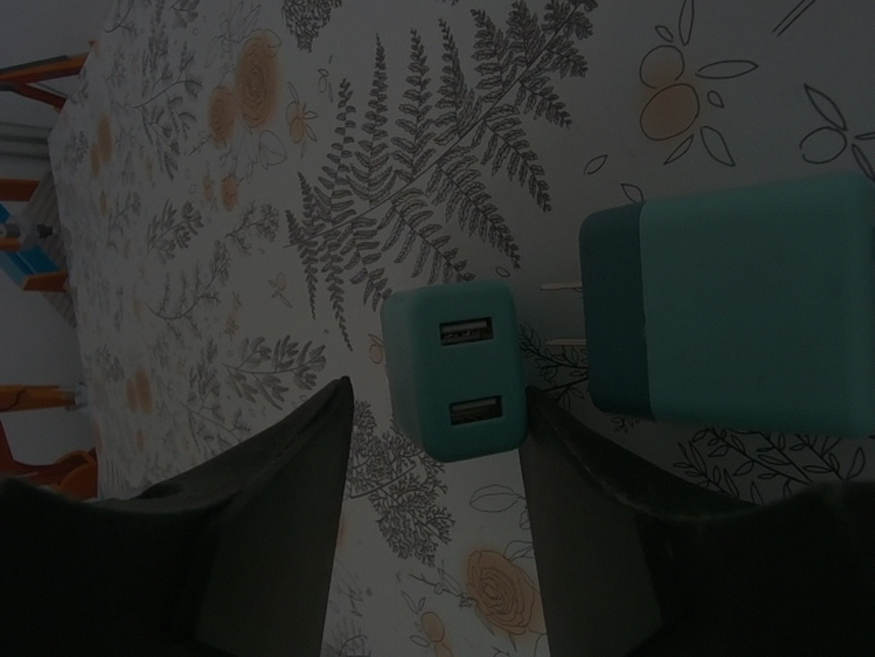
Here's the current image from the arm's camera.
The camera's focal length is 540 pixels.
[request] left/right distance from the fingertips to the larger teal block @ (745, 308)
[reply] 5.0 centimeters to the right.
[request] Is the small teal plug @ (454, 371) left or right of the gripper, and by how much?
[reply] 0.5 centimeters to the right.
